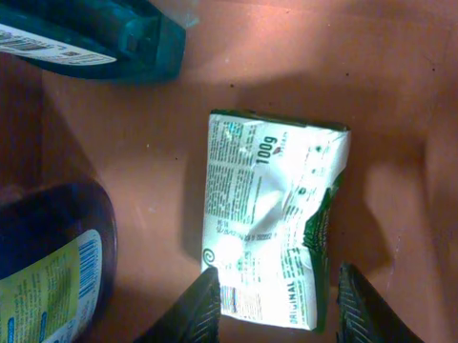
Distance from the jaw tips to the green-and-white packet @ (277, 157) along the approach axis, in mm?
34 mm

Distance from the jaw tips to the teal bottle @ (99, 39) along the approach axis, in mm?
36 mm

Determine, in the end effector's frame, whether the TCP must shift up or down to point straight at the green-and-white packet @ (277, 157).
Up

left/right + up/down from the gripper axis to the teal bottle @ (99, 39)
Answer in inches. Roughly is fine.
2 in left, then 3 in up

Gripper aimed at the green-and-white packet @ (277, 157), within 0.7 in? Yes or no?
No

